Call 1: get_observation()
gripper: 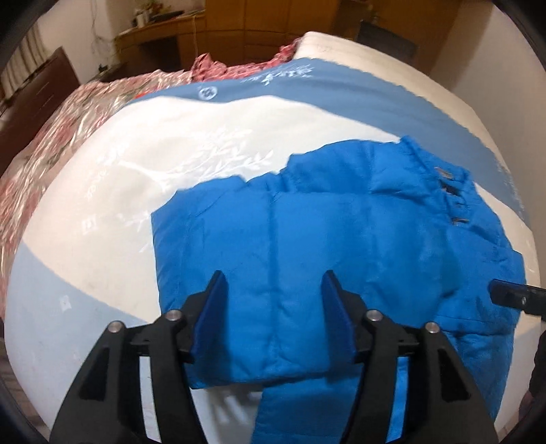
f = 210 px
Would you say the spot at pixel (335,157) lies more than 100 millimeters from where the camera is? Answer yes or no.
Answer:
yes
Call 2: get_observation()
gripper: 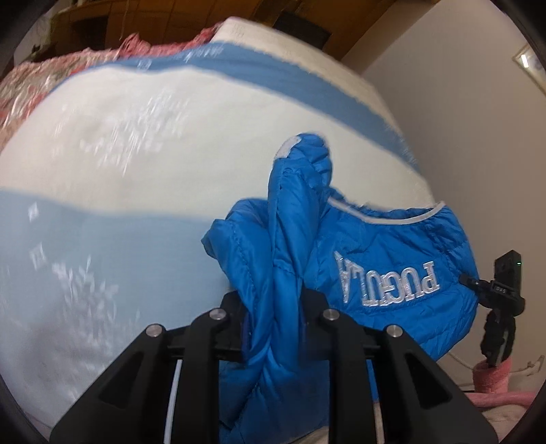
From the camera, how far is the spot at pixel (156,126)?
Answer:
264 millimeters
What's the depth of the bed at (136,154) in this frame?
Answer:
238 millimeters
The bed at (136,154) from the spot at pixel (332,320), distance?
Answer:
304 millimeters
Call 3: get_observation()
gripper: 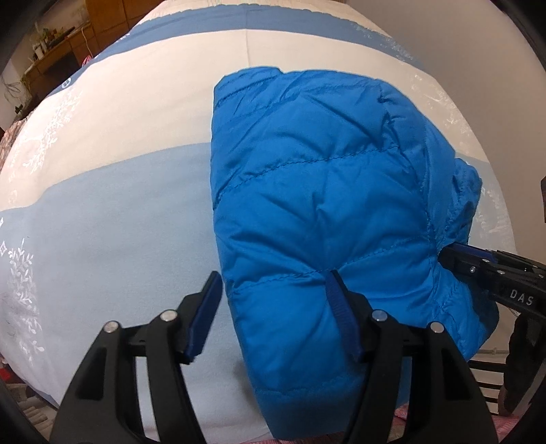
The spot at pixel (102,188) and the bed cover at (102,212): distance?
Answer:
29 millimeters
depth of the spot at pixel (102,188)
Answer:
167 millimeters
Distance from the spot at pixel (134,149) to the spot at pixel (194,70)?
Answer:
145 millimeters
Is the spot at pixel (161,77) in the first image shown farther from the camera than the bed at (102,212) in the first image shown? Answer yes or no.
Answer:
yes
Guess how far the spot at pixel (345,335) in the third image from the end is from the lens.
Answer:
73 millimeters
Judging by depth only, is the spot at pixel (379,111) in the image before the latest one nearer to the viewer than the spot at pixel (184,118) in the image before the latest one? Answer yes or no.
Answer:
no
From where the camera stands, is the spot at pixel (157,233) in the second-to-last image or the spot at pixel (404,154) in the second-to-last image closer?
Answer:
the spot at pixel (157,233) in the second-to-last image
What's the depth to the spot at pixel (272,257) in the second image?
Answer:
105 millimeters
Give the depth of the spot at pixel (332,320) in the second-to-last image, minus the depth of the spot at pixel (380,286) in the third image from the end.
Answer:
-59 millimeters
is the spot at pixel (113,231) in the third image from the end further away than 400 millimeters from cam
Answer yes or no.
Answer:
no
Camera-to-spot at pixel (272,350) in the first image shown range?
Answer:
107 millimeters
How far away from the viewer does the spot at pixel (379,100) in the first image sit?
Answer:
333 millimeters
